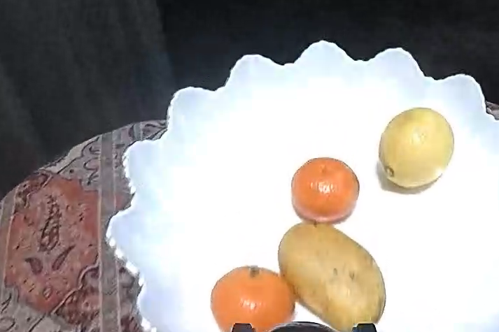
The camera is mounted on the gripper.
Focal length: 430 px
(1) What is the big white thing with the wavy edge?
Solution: It is a plate or shallow dish with a scalloped rim.
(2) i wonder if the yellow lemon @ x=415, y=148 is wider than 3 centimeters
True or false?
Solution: true
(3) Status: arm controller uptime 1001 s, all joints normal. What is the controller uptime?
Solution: The arm controller uptime is 1001 s.
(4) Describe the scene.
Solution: A large white plate with a scalloped edge sits on a surface covered by a patterned reddish and beige cloth. On it are two round orange fruits, a pale yellow round item and a longer yellow-brown oval item. The background is dark.
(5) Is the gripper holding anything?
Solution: No, the gripper doesn't appear to be holding anything.
